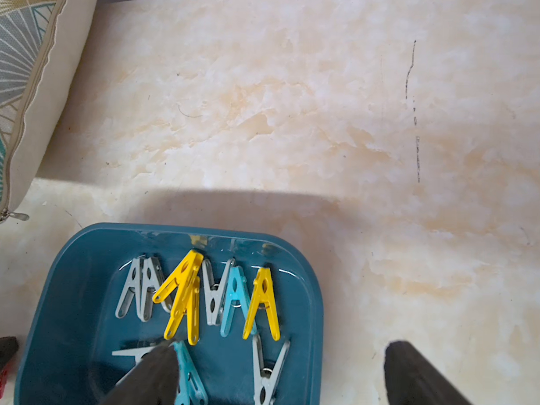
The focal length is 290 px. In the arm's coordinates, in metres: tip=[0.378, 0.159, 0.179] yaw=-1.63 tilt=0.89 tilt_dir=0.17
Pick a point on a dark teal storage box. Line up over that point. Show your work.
Dark teal storage box: pixel (71, 370)
Going straight down, the gripper lands at: (319, 350)
Gap right in the image ~ -0.233 m
Gap up in the image ~ -0.022 m
Image right, in the arm's axes = (cos(yaw), sin(yaw)) = (cos(-1.63), sin(-1.63)) = (-0.059, -0.998)
Image up, in the arm's axes = (-sin(yaw), cos(yaw)) = (0.998, -0.059)
Move = gap right * image right + gap up * image up = -0.233 * (-0.059, -0.998) + (-0.022) * (0.998, -0.059) = (-0.008, 0.234) m
Goal = tip + move = (0.378, 0.159) + (-0.008, 0.234) = (0.370, 0.393) m
Length of the move = sqrt((-0.008)**2 + 0.234**2) = 0.234 m
Already lined up (within 0.02 m)? 0.234 >= 0.02, so no
